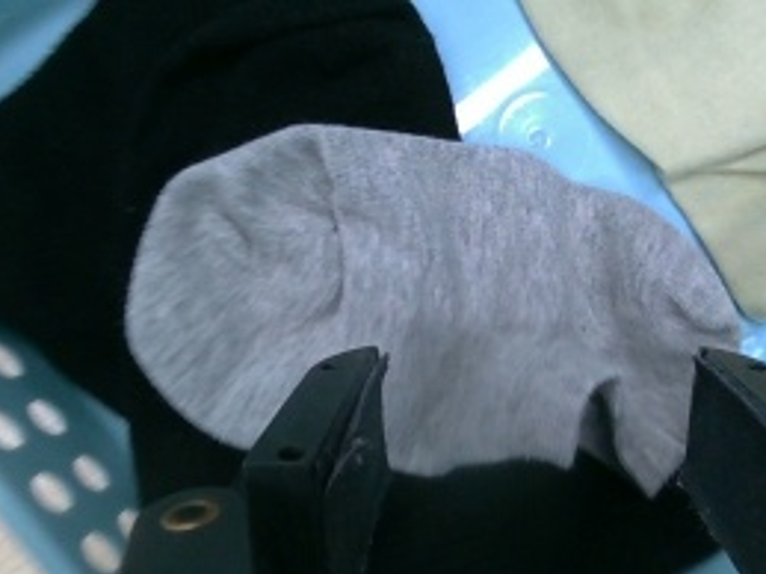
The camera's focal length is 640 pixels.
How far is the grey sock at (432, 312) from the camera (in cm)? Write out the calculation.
Physical span ~ 7.6 cm
Edges: (410, 472), (456, 144)
Apparent span = sqrt((456 - 410)**2 + (472 - 144)**2) = 331 px
Distance from the camera = focal length * physical span / apparent span = 640 * 7.6 / 331 = 14.7 cm
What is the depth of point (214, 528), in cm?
6.5
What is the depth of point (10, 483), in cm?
11.3
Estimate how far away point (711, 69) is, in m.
0.172
